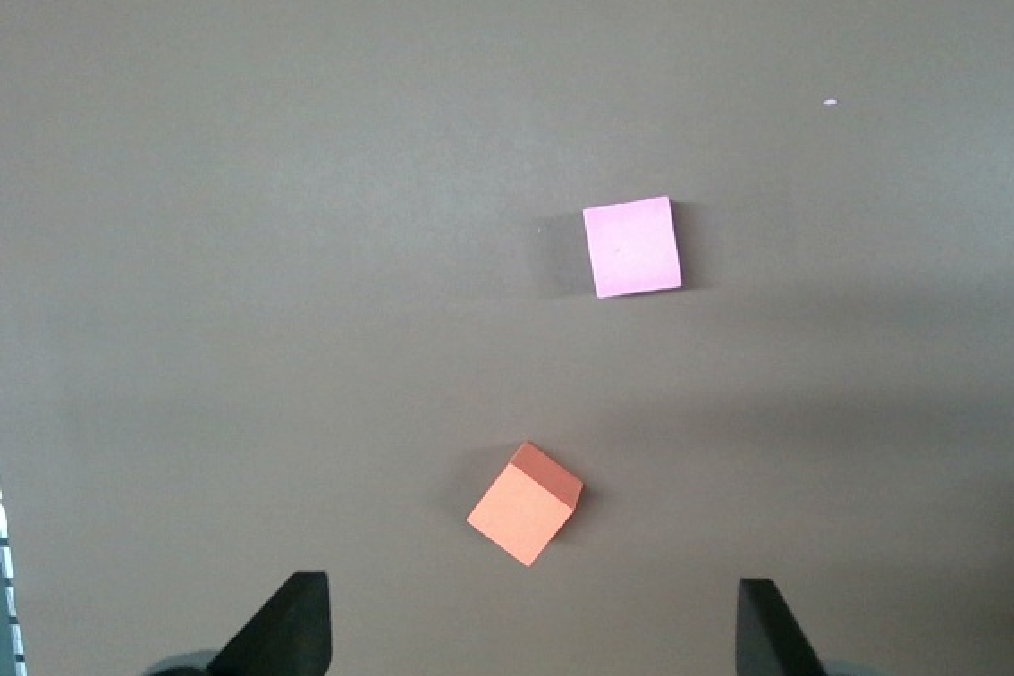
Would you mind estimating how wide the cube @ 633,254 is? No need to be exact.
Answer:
It's about 0.06 meters across.
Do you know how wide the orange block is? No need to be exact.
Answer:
That'd be about 0.06 meters.
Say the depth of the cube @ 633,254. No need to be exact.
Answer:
Its depth is about 0.48 meters.
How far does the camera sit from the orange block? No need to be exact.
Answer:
0.52 meters or so.
